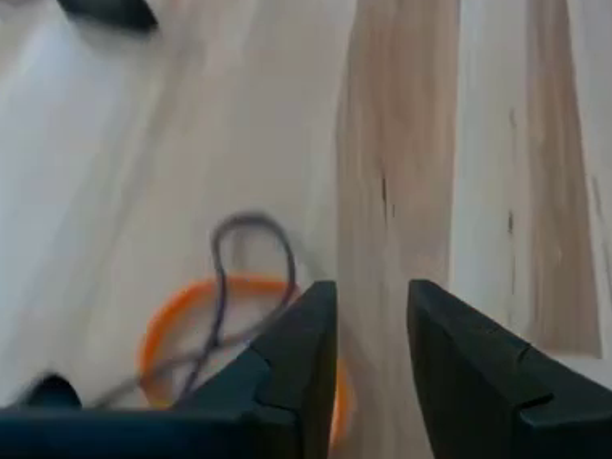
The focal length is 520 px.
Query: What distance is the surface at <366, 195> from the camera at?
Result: 18 centimeters
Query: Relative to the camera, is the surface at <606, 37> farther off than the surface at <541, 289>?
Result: Yes
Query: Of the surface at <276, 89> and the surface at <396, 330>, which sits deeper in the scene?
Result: The surface at <276, 89>
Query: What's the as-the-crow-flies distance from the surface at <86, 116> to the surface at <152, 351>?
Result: 10 centimeters
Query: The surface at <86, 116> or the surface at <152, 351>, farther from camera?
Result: The surface at <86, 116>
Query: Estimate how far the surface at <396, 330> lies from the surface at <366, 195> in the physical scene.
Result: 5 centimeters
